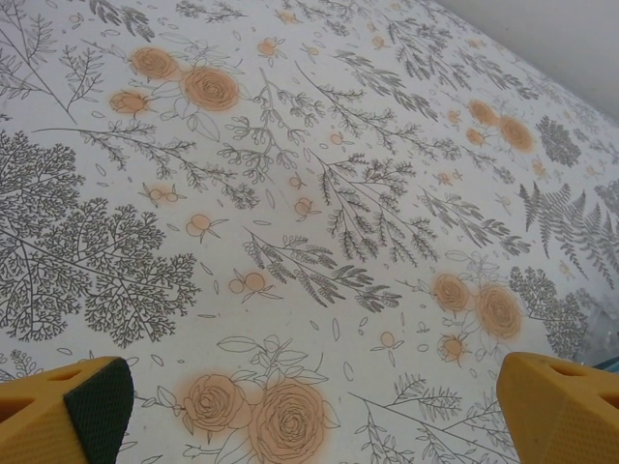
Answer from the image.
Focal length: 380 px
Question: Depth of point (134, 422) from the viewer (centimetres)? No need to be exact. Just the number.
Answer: 18

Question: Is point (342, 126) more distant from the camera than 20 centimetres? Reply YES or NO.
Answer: YES.

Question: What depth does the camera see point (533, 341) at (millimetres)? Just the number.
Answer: 277

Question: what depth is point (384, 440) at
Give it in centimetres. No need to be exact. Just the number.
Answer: 21

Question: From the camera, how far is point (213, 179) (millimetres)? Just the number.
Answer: 241

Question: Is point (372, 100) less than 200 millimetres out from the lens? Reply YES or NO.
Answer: NO.

